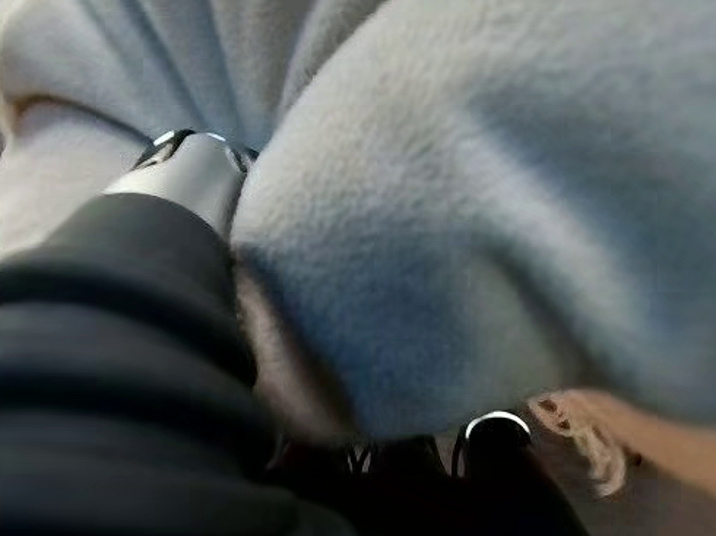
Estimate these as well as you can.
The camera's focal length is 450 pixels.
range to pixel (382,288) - 0.076 m
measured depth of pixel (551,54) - 0.062 m
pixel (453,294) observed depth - 0.075 m
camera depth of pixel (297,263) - 0.077 m
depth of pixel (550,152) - 0.066 m
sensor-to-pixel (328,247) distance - 0.075 m
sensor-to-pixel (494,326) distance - 0.077 m
